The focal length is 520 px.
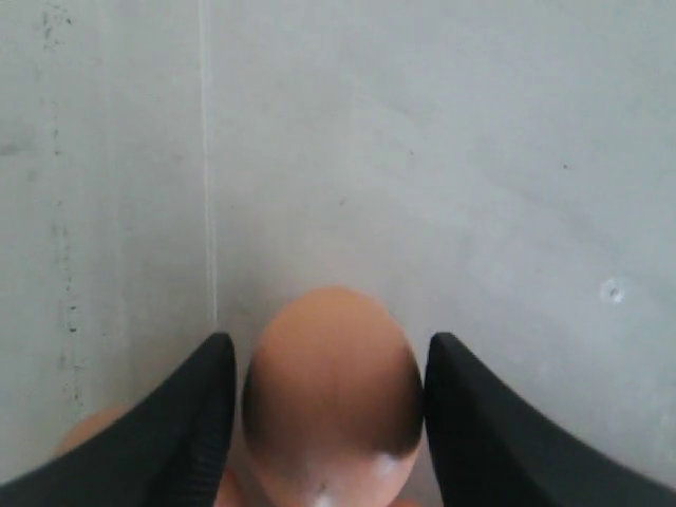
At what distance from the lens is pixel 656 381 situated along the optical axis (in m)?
0.164

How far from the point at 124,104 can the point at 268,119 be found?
38mm

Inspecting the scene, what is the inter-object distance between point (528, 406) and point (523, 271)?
0.073 m

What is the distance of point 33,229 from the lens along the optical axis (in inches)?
5.55

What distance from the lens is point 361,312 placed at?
0.388 ft

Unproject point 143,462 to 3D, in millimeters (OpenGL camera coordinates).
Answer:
(-26, -30, -70)

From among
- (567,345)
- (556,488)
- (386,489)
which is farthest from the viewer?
(567,345)

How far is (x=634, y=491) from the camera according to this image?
2.46 inches

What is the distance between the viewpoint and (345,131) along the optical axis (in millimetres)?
142

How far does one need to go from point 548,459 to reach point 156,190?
113 millimetres

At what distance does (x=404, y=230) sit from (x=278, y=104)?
50 millimetres

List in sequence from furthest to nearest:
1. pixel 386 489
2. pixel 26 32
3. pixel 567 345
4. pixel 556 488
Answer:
pixel 567 345, pixel 26 32, pixel 386 489, pixel 556 488

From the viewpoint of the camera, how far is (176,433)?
78 millimetres

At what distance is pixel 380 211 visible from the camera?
0.484 feet

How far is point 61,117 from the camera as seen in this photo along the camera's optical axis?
0.447 ft

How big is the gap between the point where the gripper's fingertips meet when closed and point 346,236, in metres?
0.042

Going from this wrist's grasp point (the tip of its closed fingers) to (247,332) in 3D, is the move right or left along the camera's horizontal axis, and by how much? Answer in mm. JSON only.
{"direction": "left", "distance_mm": 25}

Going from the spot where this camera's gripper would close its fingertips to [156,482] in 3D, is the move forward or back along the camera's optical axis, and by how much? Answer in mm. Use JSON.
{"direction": "back", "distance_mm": 51}

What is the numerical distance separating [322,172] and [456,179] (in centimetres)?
3.8

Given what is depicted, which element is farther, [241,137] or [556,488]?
[241,137]

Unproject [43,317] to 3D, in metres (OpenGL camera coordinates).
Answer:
(-0.081, -0.023, -0.145)

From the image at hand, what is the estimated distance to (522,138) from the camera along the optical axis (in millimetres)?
146

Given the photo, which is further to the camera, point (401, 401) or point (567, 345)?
point (567, 345)

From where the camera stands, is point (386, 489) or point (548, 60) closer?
point (386, 489)

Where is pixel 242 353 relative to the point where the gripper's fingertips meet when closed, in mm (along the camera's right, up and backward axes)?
(-27, -3, -32)

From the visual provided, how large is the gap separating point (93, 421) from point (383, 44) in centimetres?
12.0

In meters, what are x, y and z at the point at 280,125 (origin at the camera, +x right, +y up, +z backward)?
(-0.015, 0.029, -0.141)
